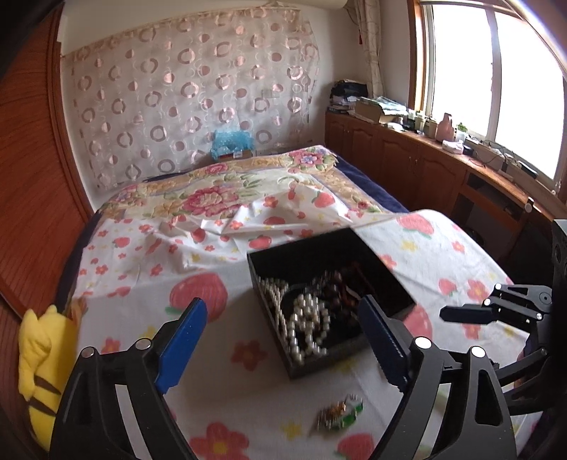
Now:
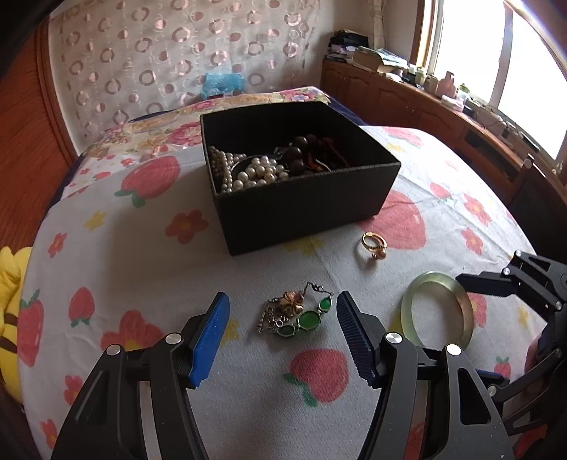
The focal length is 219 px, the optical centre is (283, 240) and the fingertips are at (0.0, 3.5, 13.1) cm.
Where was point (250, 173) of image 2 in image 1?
[299, 314]
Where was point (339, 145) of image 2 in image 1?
[365, 271]
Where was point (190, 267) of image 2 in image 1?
[259, 390]
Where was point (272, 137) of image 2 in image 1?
[307, 261]
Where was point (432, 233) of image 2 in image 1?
[438, 334]
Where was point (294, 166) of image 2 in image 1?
[333, 304]
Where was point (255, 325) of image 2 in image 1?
[314, 426]
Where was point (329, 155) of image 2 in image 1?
[357, 280]
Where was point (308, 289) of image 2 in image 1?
[347, 399]
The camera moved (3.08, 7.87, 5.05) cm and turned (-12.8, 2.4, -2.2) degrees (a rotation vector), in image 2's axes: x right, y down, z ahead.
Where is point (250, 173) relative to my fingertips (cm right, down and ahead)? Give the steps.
In image 1: (299, 314)
Lens distortion: too large to triangulate
Depth ≈ 16.4 cm
Right of the camera ≈ -2.6 cm
Down from the camera ≈ -5.3 cm
From the fingertips = (right, down, depth) − fingertips = (-2.6, -5.3, 16.4) − (0.0, 3.5, 13.1) = (-2.6, -8.8, 3.3) cm
If I closed now, would that point be between the fingertips? no
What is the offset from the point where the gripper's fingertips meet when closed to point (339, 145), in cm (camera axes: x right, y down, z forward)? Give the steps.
In image 1: (365, 271)
Lens distortion: too large to triangulate
Depth ≈ 19.3 cm
Right of the camera ≈ 5.4 cm
Down from the camera ≈ -9.2 cm
From the fingertips = (right, down, depth) − fingertips = (5.4, -9.2, 19.3) − (0.0, 3.5, 13.1) = (5.4, -12.7, 6.2) cm
If I closed now, would that point be between the fingertips? no
